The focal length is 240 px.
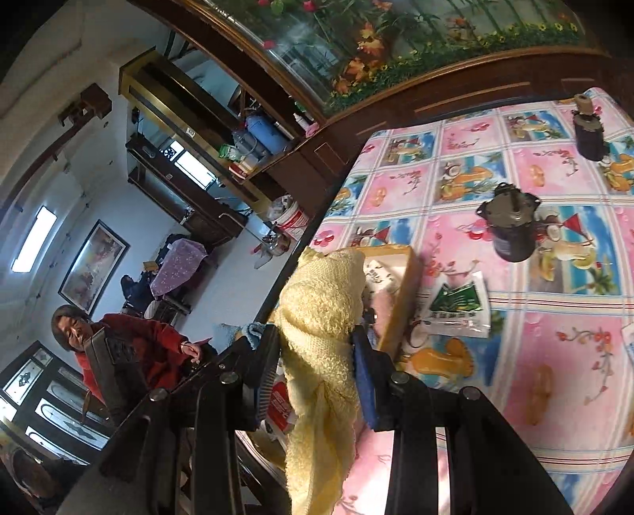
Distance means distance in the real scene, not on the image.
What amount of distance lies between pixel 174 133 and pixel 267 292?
179.2 cm

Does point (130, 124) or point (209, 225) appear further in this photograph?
point (209, 225)

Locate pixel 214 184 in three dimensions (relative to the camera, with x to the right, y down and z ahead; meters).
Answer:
(-1.951, -1.638, 4.302)

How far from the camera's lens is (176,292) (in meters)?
3.543

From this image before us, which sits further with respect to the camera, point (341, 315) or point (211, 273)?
point (211, 273)

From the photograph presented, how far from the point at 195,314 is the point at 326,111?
9.816 feet

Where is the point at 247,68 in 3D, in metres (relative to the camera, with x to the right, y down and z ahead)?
(-0.442, -1.322, 1.165)

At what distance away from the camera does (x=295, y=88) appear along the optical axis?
116.3 centimetres

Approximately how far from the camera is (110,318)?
2.798ft

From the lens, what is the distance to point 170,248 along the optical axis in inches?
137.02

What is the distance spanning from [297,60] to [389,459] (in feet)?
5.414

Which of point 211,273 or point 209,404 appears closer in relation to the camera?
point 209,404

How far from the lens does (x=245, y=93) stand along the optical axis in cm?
152.2

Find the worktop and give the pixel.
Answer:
(554, 349)

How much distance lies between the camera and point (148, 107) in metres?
1.570

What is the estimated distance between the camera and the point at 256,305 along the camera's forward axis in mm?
2073

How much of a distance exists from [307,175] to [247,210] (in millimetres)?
2575

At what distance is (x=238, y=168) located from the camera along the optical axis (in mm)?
1912
